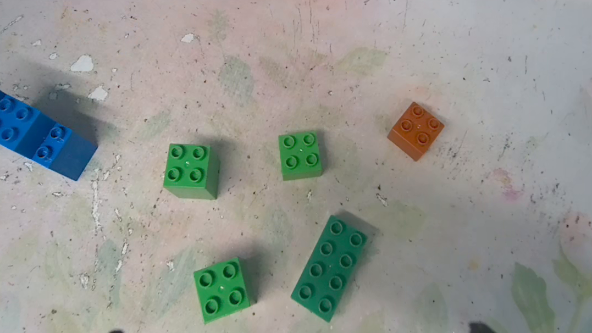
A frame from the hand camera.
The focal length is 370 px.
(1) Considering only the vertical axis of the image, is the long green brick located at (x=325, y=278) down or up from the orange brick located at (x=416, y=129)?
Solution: down
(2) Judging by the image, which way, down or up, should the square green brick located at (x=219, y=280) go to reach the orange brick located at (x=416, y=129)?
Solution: up
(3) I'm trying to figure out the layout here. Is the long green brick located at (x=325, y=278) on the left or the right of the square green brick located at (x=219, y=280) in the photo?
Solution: right
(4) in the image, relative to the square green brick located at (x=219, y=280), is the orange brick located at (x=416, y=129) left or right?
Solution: right
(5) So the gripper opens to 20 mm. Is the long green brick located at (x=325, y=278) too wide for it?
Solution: Yes
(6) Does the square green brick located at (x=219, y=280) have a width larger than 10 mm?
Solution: Yes
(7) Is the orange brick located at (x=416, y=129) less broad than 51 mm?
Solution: Yes
